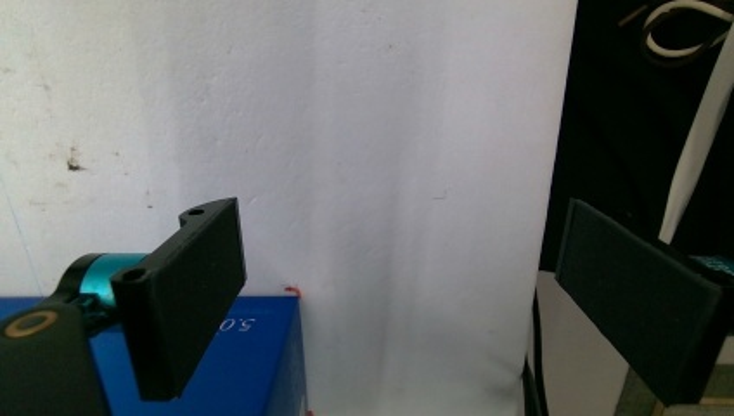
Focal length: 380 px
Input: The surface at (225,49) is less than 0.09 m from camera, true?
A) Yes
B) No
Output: B
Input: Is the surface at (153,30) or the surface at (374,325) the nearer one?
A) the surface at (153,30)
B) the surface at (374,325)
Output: A
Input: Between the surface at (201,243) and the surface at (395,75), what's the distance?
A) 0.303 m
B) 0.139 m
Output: B
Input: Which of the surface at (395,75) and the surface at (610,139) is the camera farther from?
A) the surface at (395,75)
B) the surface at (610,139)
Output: B
